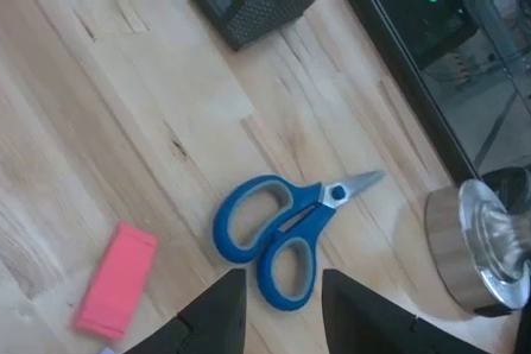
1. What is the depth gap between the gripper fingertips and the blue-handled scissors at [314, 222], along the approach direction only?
That'd be 13.1 cm.
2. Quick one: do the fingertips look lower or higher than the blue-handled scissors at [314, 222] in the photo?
The fingertips are lower in the photo.
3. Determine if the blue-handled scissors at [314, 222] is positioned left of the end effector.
no
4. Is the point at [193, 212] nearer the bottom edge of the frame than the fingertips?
No.
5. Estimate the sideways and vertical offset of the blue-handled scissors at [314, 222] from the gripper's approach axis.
Move 3.1 cm right and 3.4 cm down.
